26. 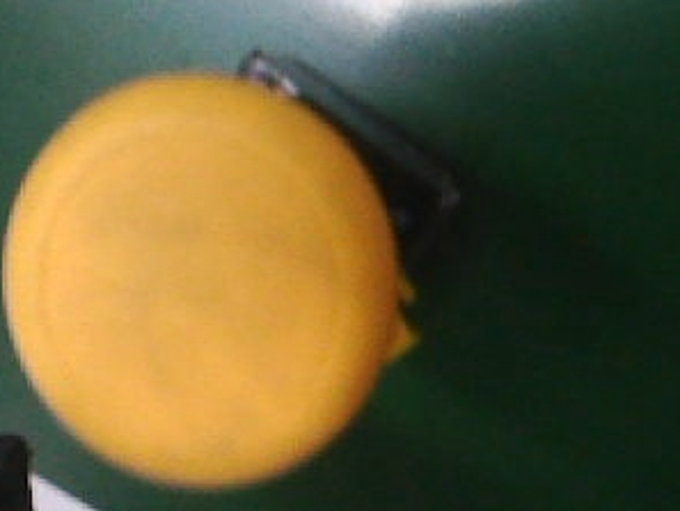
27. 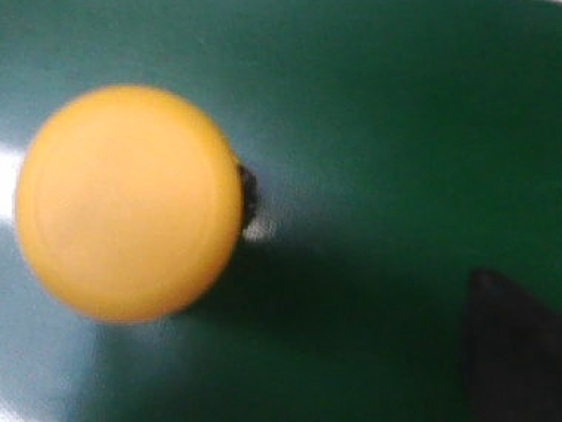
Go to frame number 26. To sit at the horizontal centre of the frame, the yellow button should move right.
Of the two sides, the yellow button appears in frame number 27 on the left.
